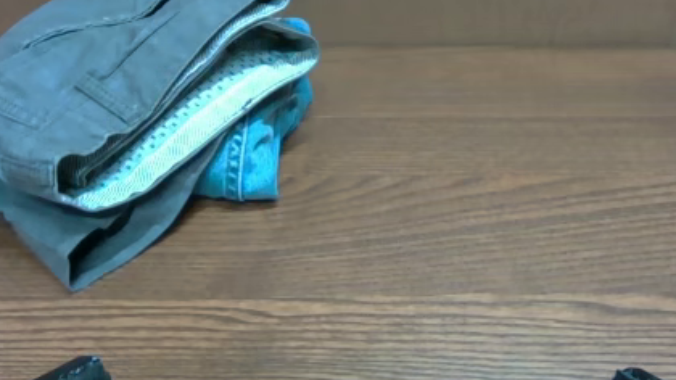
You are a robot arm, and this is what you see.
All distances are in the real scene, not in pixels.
What distance is there between the spot at (153, 248) and the spot at (388, 115)? Going straight from the spot at (153, 248) to the spot at (388, 115) covers 241 mm.
The spot at (256, 41) or the spot at (256, 277), farther from camera? Given the spot at (256, 41) and the spot at (256, 277), the farther one from the lens is the spot at (256, 41).
I'd like the distance from the camera to the spot at (131, 194). From where the picture was taken, the spot at (131, 194) is about 325 mm away.
Could you work out the distance between the spot at (52, 166) and the spot at (131, 194)? The spot at (131, 194) lies at a distance from the spot at (52, 166) of about 46 mm.
